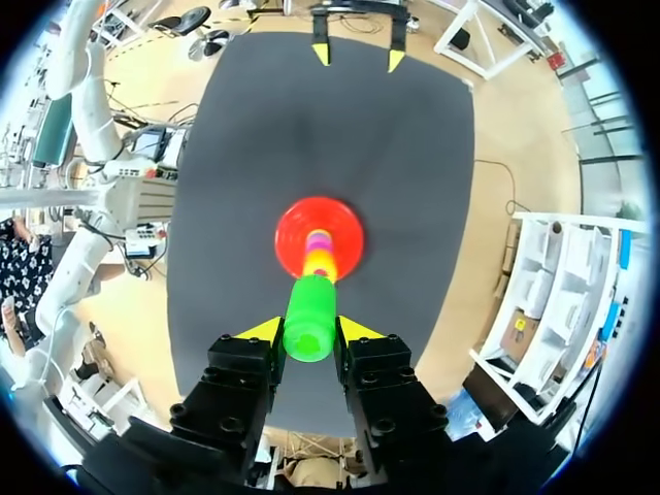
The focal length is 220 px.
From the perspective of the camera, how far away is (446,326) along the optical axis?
4.032 feet

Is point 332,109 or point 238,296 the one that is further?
point 238,296

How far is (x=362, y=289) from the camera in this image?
1.461 ft

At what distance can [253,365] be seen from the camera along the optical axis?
0.07 meters

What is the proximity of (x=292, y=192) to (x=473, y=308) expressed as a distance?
150.0 cm

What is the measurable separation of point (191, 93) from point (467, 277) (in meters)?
2.26

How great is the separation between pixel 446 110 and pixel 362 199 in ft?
1.04

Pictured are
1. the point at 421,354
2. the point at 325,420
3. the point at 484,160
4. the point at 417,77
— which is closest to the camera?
the point at 417,77

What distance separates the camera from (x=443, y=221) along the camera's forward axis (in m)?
0.42

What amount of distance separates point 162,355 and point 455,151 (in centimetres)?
225.7

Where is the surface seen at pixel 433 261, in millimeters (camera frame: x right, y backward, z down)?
(255, -432, 45)

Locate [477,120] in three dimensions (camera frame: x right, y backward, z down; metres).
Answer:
(1.116, -1.033, -0.844)

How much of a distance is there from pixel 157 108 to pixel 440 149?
5.971ft

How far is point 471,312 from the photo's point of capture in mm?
1201

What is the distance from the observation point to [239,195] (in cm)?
42.9

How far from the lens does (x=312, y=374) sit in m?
0.48

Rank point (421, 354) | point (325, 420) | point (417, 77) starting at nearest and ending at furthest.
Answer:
point (417, 77)
point (421, 354)
point (325, 420)

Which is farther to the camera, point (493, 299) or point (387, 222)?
point (493, 299)

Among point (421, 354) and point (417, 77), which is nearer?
point (417, 77)

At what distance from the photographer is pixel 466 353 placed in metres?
1.24

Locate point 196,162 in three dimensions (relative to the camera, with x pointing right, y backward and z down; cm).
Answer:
(-27.7, -42.2, -18.1)

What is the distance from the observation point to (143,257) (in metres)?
0.86

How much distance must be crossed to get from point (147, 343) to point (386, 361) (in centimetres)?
217.8
